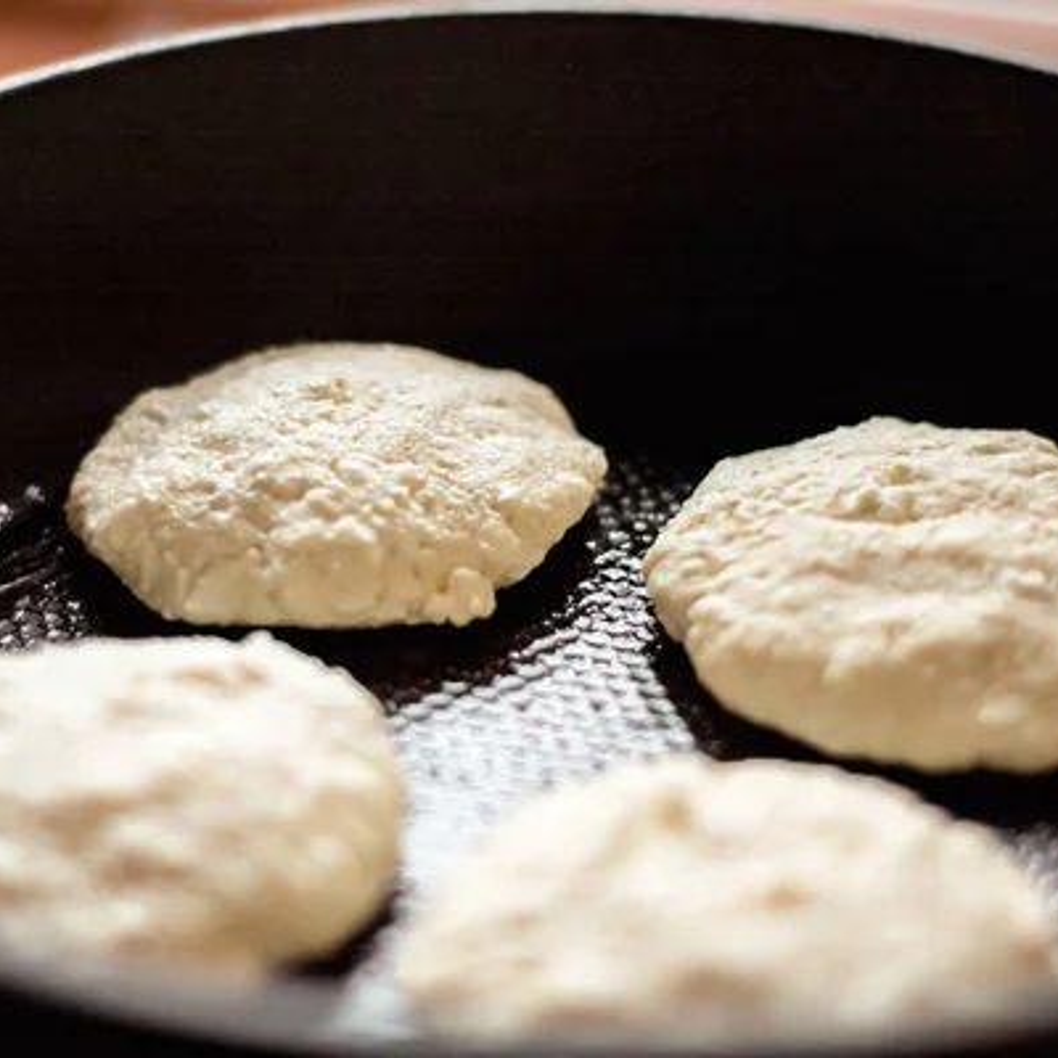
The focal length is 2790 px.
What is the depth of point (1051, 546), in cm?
45.1
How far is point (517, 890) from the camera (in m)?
0.372
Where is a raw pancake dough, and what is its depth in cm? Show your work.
Pixel: (726, 911)
Opposite edges: (413, 921), (1043, 900)
Size in pixels = sqrt((1043 - 413)**2 + (921 - 900)**2) = 630 px
Actual size ~ 8.2 cm
Depth = focal length * actual size / size in pixels = 2790 * 8.2 / 630 = 36.3 cm
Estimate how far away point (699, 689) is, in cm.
45.7
